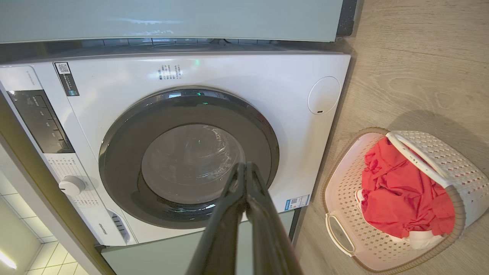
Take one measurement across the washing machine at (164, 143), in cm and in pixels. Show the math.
Real span ≈ 80.4 cm
Edge pixels: (37, 151), (328, 134)
Apparent span = √((328 − 37)² + (151 − 134)²) = 291 px
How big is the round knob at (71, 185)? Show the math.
Real span ≈ 5.3 cm
Edge pixels: (63, 178), (80, 193)
Apparent span = √((80 − 63)² + (193 − 178)²) = 23 px
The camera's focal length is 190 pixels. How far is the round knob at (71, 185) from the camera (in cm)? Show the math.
Distance from the camera = focal length × real span / apparent span = 190 × 5.3 / 23 = 43.8 cm
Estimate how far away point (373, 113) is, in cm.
50.3
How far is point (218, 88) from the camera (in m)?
0.46
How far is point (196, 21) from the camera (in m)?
0.40
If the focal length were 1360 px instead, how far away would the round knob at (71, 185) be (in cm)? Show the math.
Distance from the camera = focal length × real span / apparent span = 1360 × 5.3 / 23 = 313.4 cm
